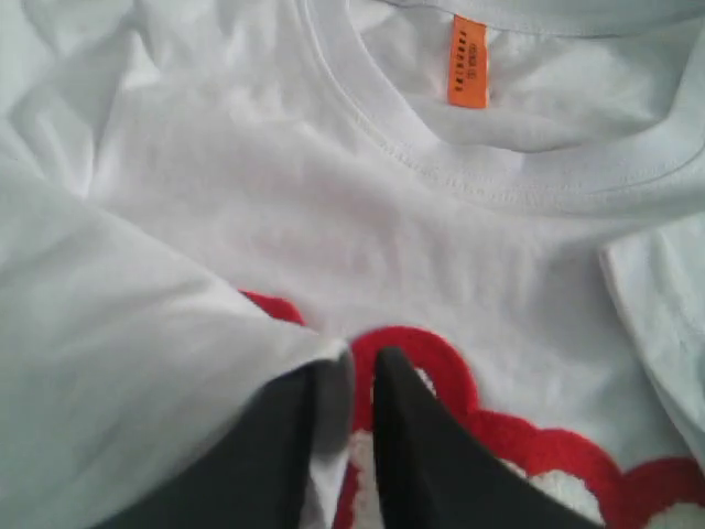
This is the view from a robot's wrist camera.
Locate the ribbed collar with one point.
(x=497, y=164)
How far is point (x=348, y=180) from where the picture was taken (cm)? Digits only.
18.2
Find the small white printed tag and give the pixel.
Small white printed tag not visible
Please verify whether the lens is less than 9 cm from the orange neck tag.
Nope
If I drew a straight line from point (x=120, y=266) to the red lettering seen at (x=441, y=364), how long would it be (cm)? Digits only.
9.1
